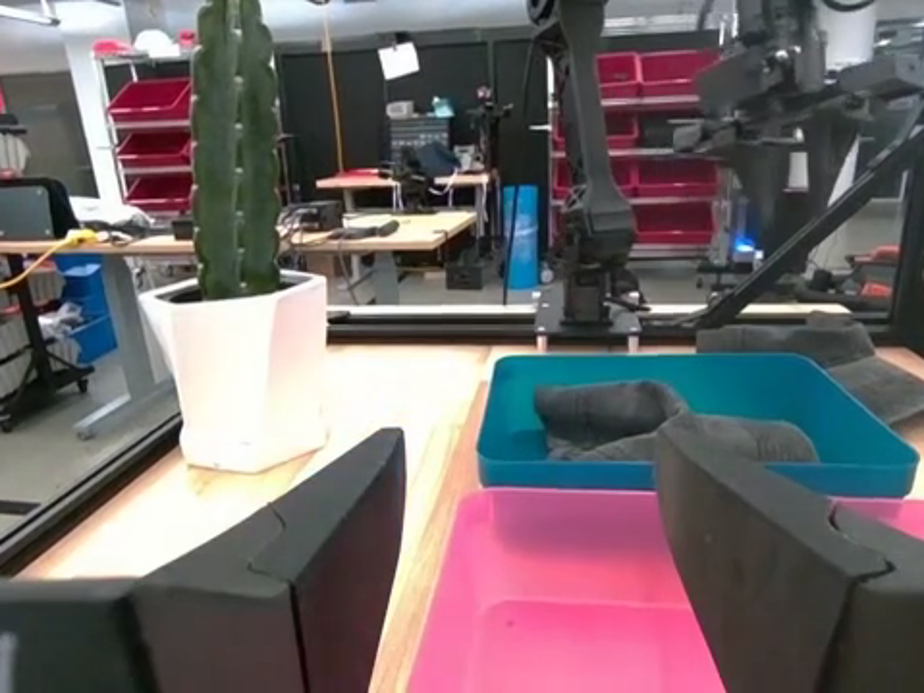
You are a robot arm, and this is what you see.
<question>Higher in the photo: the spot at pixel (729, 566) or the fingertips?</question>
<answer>the fingertips</answer>
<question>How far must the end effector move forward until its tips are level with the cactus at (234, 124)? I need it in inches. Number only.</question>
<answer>15.4</answer>
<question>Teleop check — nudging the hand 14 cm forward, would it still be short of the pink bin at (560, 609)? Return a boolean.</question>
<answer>true</answer>
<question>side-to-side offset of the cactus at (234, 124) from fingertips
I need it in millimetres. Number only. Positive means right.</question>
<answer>-191</answer>
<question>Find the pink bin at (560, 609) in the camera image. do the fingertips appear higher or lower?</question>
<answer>higher</answer>
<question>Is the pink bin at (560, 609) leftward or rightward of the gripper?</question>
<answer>right</answer>
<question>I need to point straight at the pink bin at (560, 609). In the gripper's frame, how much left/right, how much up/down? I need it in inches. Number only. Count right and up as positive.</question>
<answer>(1.4, -7.9)</answer>
